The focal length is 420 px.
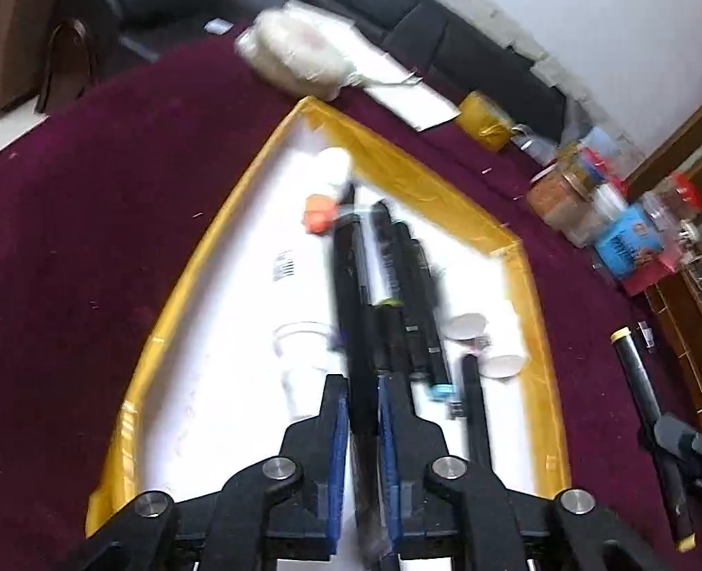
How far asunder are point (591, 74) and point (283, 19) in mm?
1761

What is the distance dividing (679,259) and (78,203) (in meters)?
0.857

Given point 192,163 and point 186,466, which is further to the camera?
point 192,163

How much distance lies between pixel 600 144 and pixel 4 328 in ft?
2.695

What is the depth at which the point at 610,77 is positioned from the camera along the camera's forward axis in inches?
57.99

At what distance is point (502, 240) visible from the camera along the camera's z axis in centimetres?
36.0

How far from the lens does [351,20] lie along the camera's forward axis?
1.291m

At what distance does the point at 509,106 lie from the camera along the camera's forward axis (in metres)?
1.494

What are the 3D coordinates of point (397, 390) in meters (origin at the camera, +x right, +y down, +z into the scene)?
(0.013, 0.028, 0.110)

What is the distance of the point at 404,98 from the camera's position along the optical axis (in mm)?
555

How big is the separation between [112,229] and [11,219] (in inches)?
2.18

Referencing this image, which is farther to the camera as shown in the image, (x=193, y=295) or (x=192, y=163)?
(x=192, y=163)

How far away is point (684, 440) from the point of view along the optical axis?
0.171 m

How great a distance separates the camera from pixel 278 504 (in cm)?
7.5

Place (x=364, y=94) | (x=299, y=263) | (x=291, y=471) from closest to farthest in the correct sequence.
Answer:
(x=291, y=471), (x=299, y=263), (x=364, y=94)

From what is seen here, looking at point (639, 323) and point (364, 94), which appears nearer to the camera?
point (364, 94)

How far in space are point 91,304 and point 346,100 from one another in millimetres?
374

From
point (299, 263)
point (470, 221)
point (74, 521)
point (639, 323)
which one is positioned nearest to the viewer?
point (74, 521)

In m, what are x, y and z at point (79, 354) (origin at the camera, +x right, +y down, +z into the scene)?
(-0.111, 0.028, 0.143)

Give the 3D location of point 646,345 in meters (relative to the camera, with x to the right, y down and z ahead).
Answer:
(0.506, 0.106, 0.583)

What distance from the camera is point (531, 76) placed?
1465 mm

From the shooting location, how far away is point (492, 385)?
28.3 cm

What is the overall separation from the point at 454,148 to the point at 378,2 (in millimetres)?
1097
